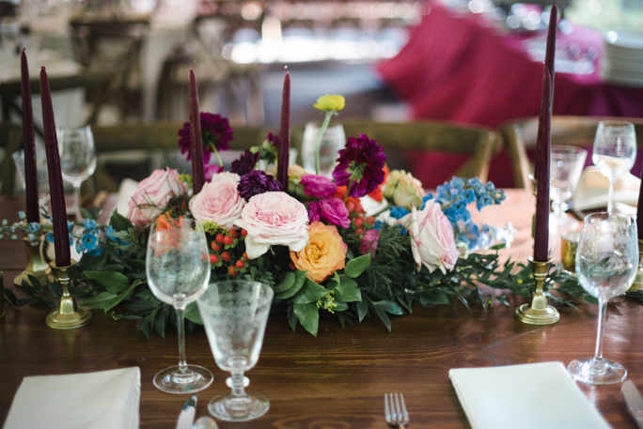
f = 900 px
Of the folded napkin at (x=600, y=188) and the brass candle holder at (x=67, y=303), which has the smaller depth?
the brass candle holder

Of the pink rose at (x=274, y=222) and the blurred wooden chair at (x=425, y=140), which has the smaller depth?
the pink rose

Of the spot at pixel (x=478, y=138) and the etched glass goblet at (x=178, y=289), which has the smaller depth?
the etched glass goblet at (x=178, y=289)

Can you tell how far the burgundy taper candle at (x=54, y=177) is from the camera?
approx. 3.8 feet

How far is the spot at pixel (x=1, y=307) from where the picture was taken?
approx. 4.0 feet

